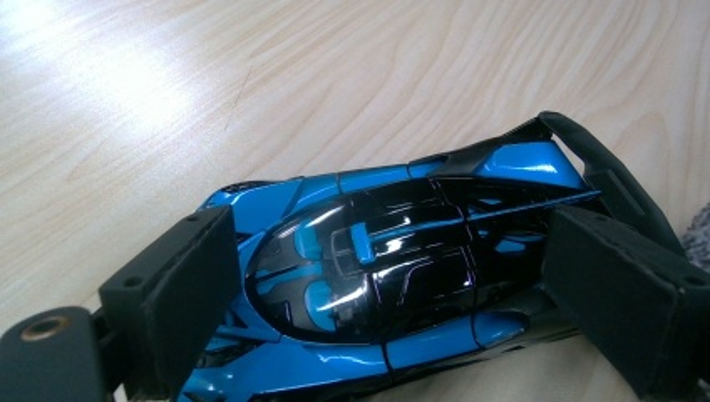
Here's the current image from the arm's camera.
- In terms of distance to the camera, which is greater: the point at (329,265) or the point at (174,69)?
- The point at (174,69).
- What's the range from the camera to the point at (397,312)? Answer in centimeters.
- 9.0 cm.
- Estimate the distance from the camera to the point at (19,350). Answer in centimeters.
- 5.2 cm.
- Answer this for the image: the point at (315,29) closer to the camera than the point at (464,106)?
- Nope.
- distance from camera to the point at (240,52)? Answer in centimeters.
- 19.0 cm.
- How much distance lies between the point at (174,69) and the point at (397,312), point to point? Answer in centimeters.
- 16.5 cm.
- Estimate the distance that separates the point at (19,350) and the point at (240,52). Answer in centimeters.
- 17.1 cm.
